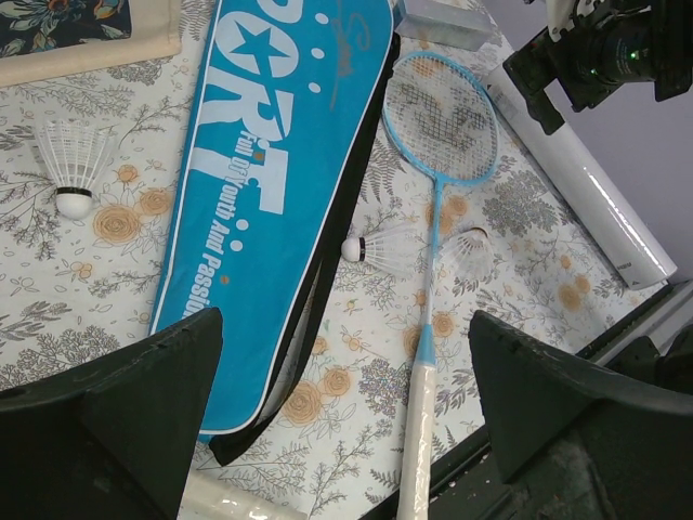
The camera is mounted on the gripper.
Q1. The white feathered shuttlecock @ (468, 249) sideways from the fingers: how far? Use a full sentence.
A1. To line the gripper up with the white feathered shuttlecock @ (468, 249), it needs to move 0.154 m right.

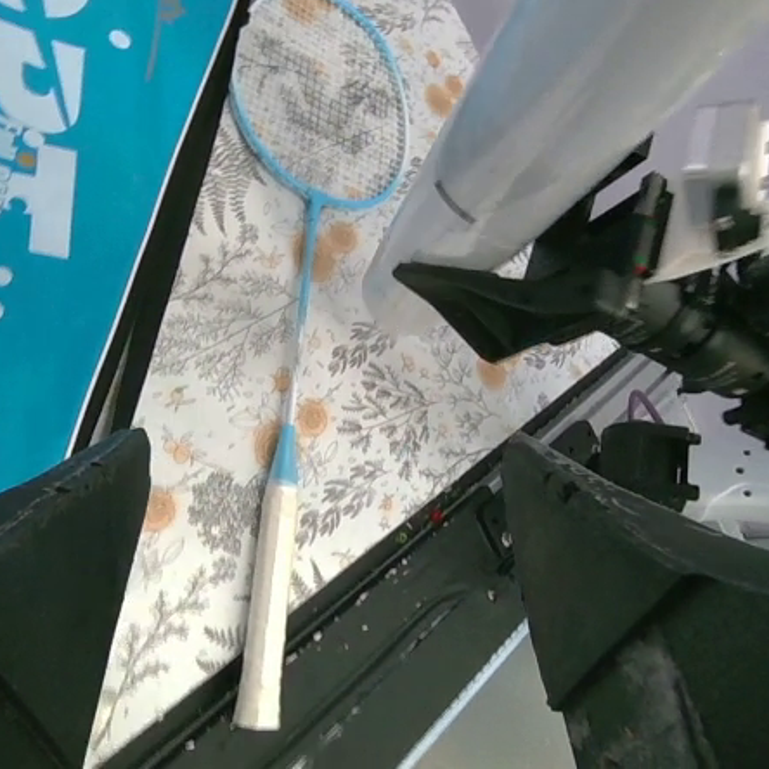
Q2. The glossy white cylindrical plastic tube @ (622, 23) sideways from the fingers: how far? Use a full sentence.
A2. To line the gripper up with the glossy white cylindrical plastic tube @ (622, 23), it needs to move 0.087 m right.

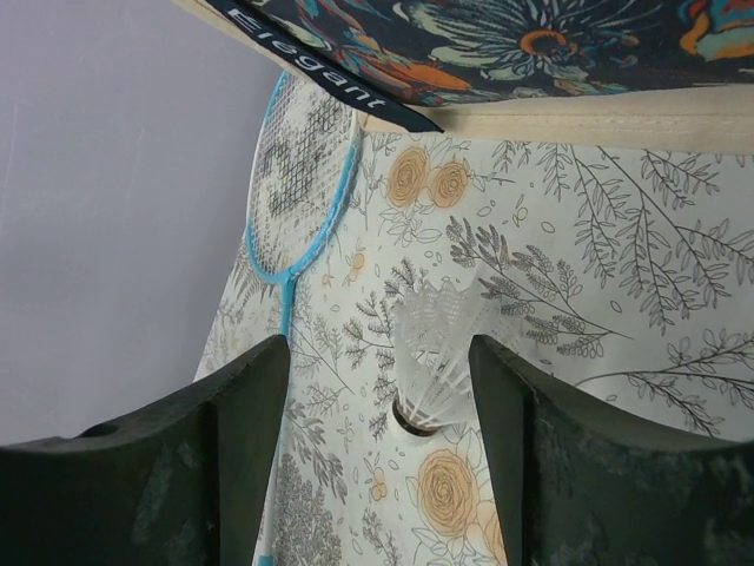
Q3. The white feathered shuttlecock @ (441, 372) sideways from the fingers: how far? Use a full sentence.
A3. To line the gripper up with the white feathered shuttlecock @ (441, 372), it needs to move 0.027 m right.

